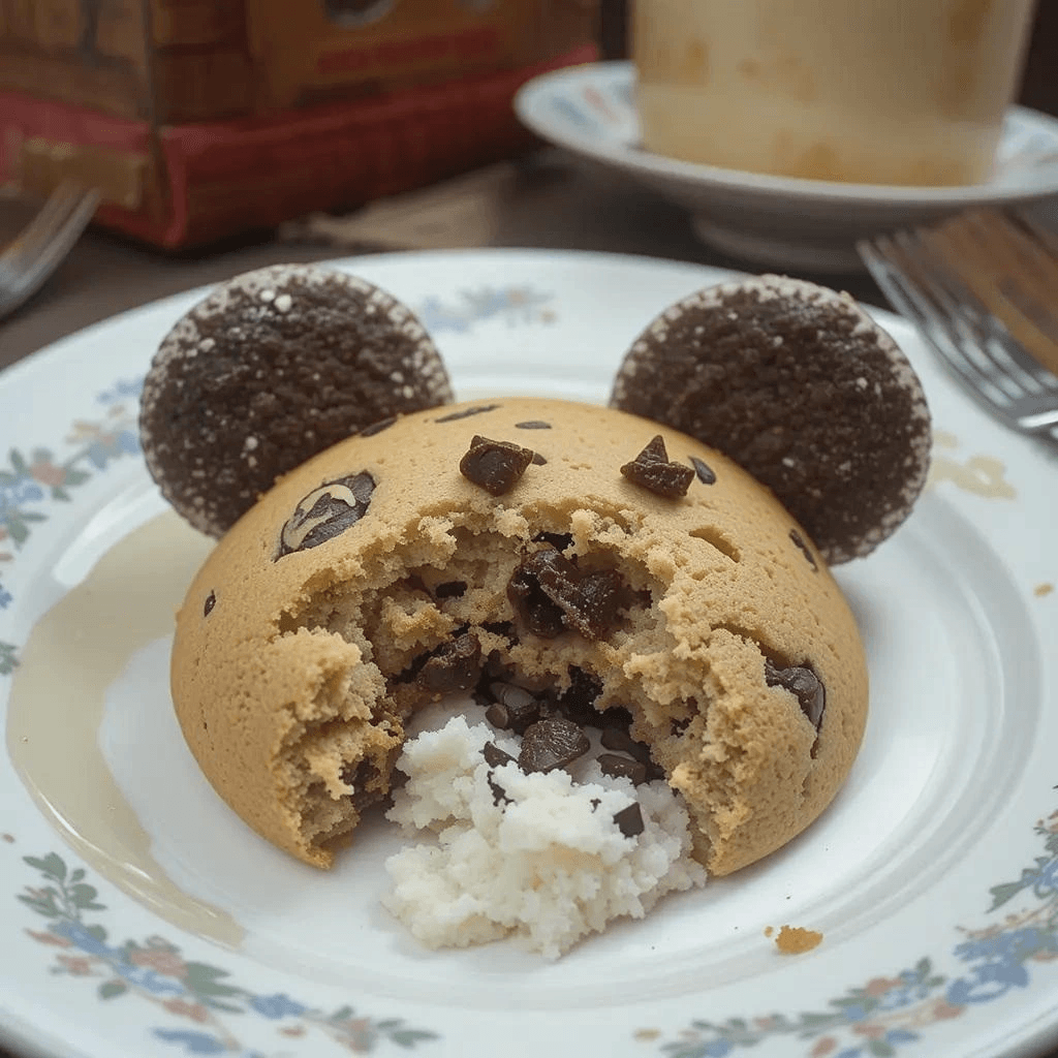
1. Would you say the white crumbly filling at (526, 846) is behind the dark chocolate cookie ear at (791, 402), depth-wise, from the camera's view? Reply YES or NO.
NO
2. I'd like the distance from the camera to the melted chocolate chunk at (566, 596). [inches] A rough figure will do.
Maybe 10 inches.
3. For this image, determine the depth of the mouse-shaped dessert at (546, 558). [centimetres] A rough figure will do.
Roughly 26 centimetres.
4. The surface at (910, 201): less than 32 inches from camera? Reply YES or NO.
YES
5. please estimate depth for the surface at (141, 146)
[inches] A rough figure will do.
It's about 16 inches away.
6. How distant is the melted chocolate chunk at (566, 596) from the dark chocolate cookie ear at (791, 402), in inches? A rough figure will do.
Straight line: 2 inches.
